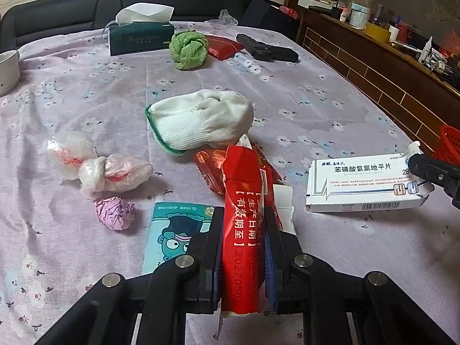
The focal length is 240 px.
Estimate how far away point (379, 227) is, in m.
0.213
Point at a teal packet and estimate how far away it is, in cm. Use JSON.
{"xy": [171, 232], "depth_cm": 15.4}
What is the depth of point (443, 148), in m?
0.332
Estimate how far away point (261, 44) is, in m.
0.551
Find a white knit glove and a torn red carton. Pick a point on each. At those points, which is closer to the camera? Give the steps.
White knit glove: at (202, 120), depth ≈ 21.8 cm
Torn red carton: at (244, 204), depth ≈ 9.9 cm
Depths: 9.9 < 21.8
Closer to the camera: torn red carton
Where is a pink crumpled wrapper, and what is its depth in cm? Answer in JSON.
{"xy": [114, 212], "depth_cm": 15.5}
